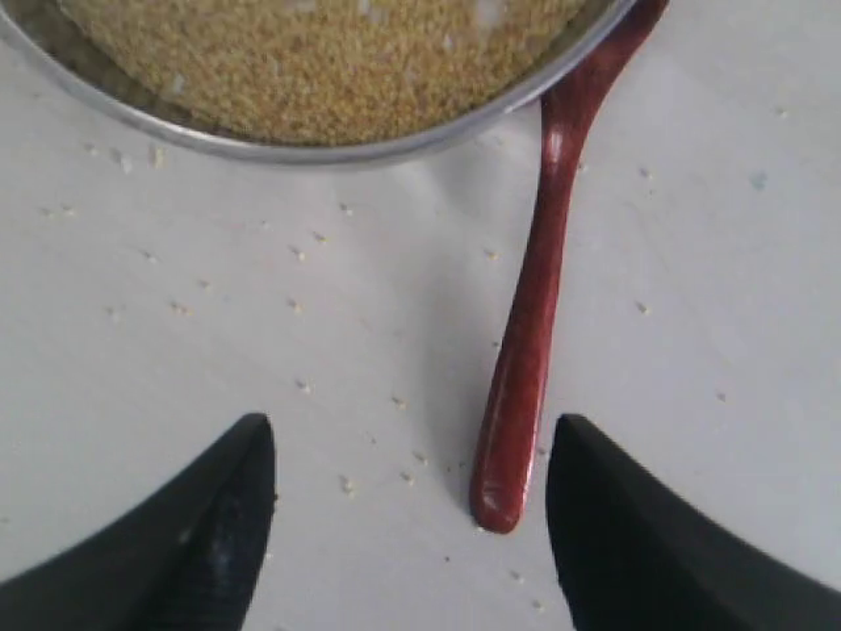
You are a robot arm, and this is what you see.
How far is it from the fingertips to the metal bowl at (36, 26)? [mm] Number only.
111
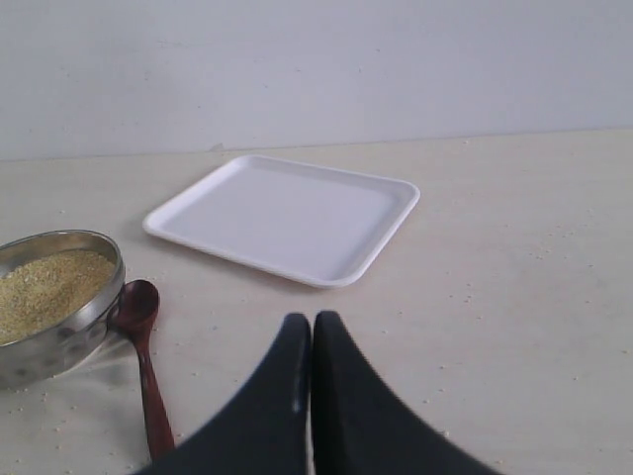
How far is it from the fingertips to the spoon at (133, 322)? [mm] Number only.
310
